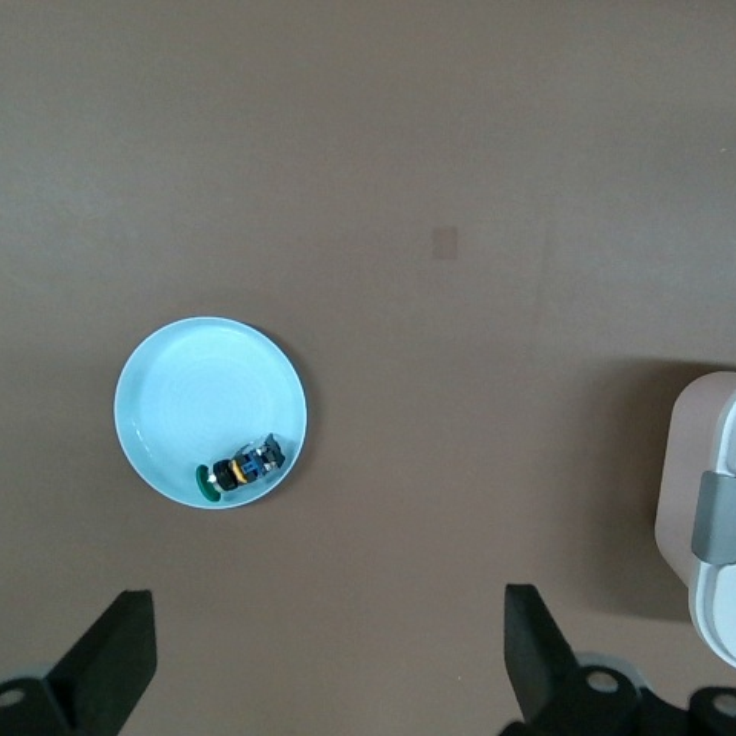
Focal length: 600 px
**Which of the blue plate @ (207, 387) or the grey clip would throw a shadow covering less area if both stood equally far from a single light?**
The grey clip.

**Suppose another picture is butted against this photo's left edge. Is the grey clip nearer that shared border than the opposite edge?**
No.

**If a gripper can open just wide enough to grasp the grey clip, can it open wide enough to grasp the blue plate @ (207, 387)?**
No.

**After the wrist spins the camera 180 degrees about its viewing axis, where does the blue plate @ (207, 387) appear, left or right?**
Right.

